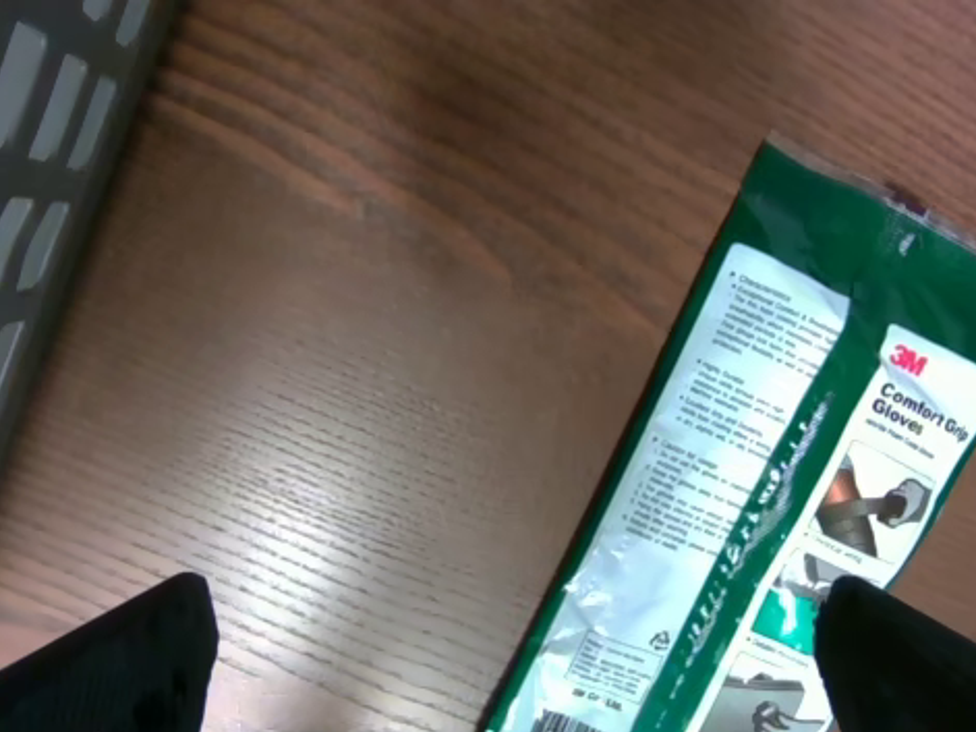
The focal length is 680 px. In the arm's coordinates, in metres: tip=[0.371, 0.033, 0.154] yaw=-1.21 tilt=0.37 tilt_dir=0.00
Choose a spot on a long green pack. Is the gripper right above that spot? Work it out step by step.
Long green pack: at (852, 341)
Where the gripper would land: (448, 418)
Offset right in the image: about 0.151 m
Offset up in the image: about 0.031 m
Image right, in the arm's axes = (cos(yaw), sin(yaw)) = (cos(-1.21), sin(-1.21)) = (0.353, -0.936)
Image up, in the arm's axes = (-sin(yaw), cos(yaw)) = (0.936, 0.353)
Move = offset right * image right + offset up * image up = 0.151 * (0.353, -0.936) + 0.031 * (0.936, 0.353) = (0.082, -0.130) m
Goal = tip + move = (0.371, 0.033) + (0.082, -0.130) = (0.453, -0.097) m
Length of the move = sqrt(0.082^2 + (-0.130)^2) = 0.154 m
Lined up (within 0.02 m)? 0.154 >= 0.02, so no
